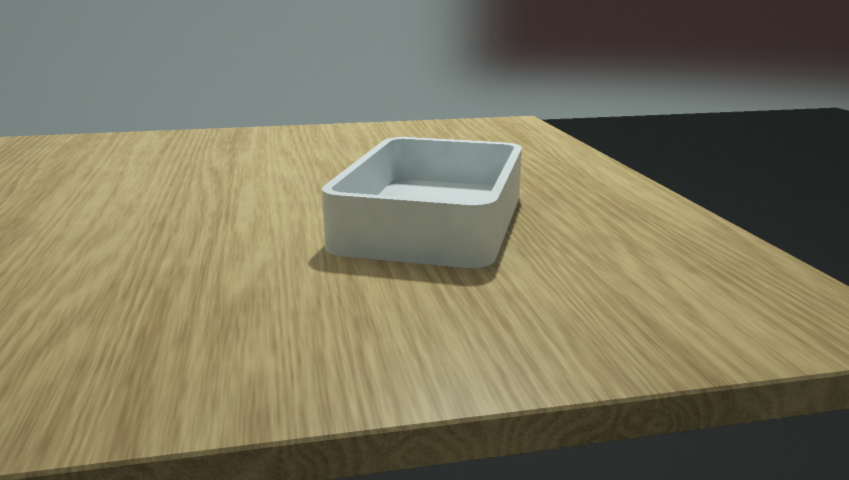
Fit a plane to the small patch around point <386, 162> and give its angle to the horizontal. about 90°
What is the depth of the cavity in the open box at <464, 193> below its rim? about 5 cm
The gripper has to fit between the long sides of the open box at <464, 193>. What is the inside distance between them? about 14 cm
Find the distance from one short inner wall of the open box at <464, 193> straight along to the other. about 22 cm
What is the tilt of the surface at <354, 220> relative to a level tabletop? about 90°
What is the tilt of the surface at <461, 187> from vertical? about 89°
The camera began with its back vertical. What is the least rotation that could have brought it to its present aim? about 21°
